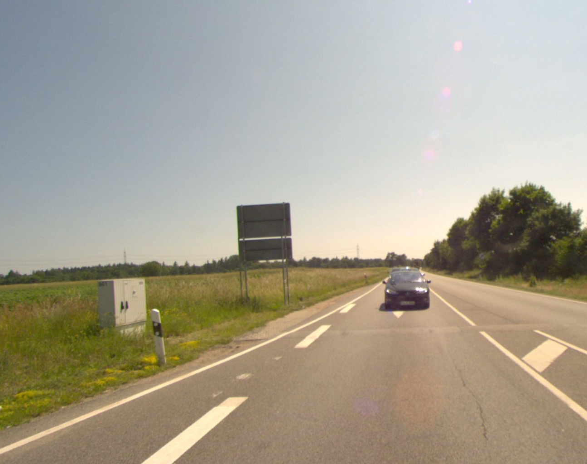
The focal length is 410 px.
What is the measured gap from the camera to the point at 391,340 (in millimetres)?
8866

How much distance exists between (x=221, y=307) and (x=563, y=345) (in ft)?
38.2

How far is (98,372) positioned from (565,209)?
34731 millimetres

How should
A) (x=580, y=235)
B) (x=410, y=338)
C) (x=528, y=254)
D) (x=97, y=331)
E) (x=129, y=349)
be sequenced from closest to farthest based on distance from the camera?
1. (x=410, y=338)
2. (x=129, y=349)
3. (x=97, y=331)
4. (x=580, y=235)
5. (x=528, y=254)

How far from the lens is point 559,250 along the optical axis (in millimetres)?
26180

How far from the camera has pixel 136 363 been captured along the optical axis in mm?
8800

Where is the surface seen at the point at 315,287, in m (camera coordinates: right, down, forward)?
(1.70, 3.66, 27.86)

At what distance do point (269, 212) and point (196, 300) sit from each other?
4769mm

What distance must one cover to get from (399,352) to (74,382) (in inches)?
215

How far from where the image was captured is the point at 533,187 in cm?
4077

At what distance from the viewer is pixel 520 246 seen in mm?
36495

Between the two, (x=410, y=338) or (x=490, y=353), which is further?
(x=410, y=338)

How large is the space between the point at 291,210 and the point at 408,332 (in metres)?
9.56

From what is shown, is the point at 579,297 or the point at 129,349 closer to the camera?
the point at 129,349

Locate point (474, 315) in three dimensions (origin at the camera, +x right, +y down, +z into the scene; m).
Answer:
(5.76, 2.62, 12.03)

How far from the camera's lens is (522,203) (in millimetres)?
39571

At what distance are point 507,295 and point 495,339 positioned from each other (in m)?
12.8

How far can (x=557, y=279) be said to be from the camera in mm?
26950

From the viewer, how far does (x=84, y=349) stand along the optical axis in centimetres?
934

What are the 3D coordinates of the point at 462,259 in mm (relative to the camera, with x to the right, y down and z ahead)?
(29126, 4404, 66335)

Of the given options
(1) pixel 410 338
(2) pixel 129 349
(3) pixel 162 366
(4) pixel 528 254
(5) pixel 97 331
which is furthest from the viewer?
(4) pixel 528 254

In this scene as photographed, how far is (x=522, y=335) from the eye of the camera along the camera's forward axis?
824 cm
